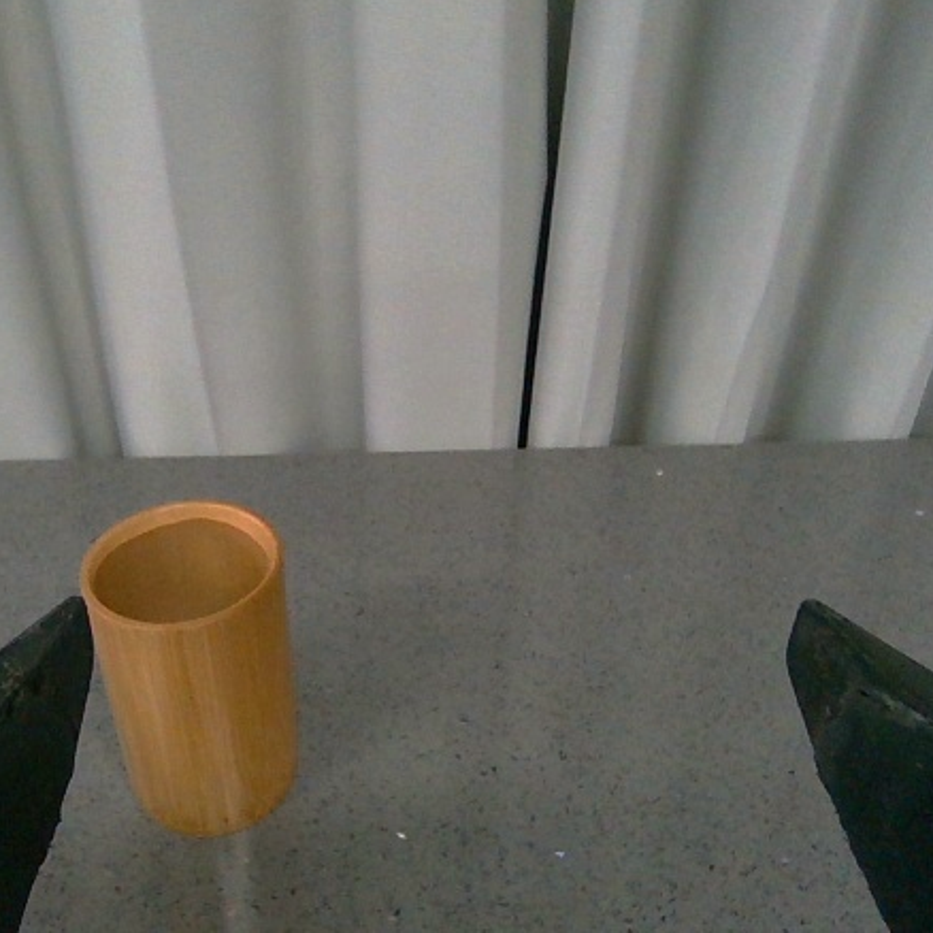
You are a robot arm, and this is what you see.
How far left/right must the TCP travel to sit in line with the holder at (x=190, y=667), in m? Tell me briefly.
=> My estimate is 0.07 metres to the left.
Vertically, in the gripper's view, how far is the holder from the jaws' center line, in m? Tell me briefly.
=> Roughly 0.17 metres down.
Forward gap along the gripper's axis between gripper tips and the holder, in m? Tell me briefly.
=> Looks like 0.15 metres.
